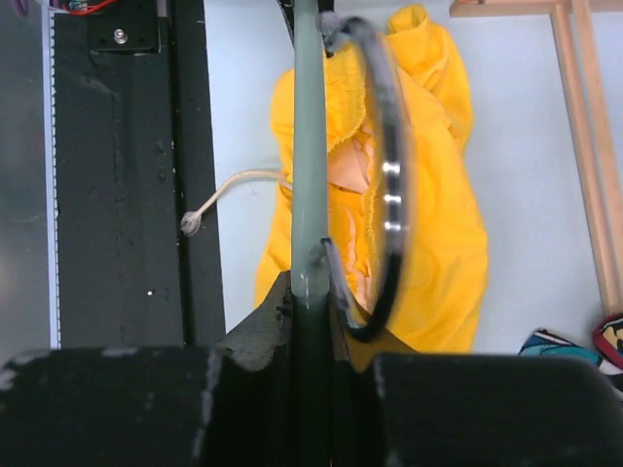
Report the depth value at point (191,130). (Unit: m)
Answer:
Roughly 0.416 m.
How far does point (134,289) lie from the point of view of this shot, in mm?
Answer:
Roughly 384 mm.
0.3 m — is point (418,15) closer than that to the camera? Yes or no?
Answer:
No.
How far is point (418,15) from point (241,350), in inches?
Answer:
Roughly 16.6 in.
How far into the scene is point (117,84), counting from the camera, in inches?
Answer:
Roughly 15.8 in.
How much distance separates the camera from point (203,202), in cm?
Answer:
Roughly 40.9 cm.
